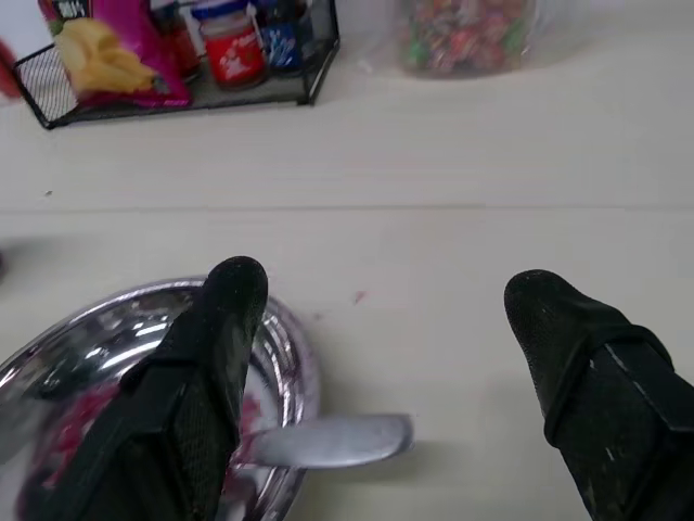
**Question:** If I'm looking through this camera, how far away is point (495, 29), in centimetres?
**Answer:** 37 cm

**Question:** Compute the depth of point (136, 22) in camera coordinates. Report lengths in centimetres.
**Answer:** 40 cm

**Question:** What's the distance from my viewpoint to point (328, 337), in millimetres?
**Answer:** 192 mm

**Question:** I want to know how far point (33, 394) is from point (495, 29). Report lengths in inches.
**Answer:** 16 in

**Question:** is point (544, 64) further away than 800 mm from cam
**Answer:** no

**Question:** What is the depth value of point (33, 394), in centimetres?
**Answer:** 18 cm

